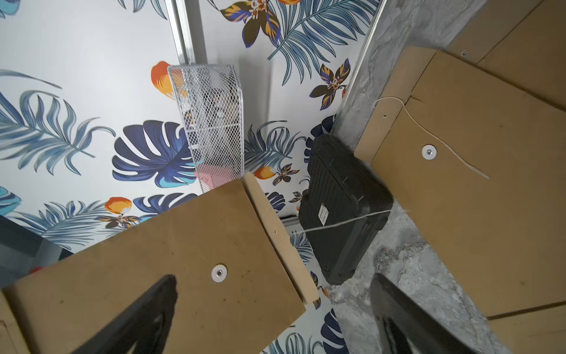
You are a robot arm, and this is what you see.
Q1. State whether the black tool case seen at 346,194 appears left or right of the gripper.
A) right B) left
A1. A) right

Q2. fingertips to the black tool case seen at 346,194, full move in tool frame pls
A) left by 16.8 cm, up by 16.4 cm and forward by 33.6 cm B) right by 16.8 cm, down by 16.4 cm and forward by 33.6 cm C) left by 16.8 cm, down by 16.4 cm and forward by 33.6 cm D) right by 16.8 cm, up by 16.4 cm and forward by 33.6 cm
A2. B) right by 16.8 cm, down by 16.4 cm and forward by 33.6 cm

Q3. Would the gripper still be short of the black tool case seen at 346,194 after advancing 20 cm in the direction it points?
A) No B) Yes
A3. B) Yes

